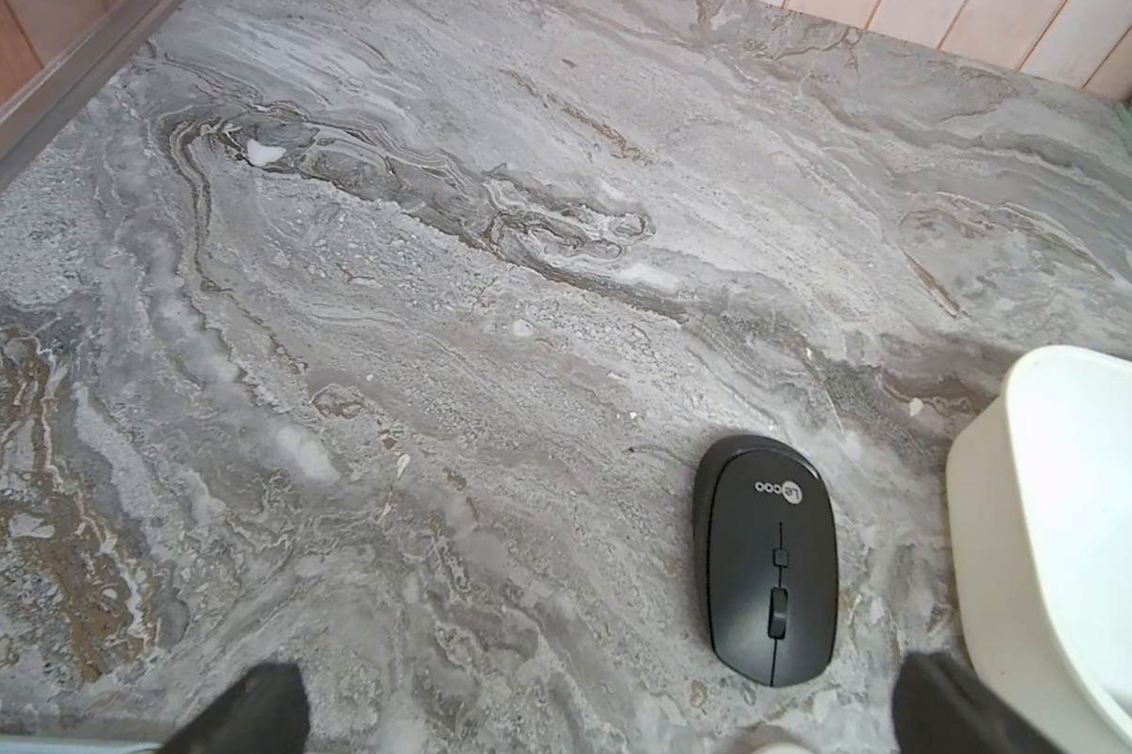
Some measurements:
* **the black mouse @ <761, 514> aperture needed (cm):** 5.8
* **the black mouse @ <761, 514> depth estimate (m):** 0.255
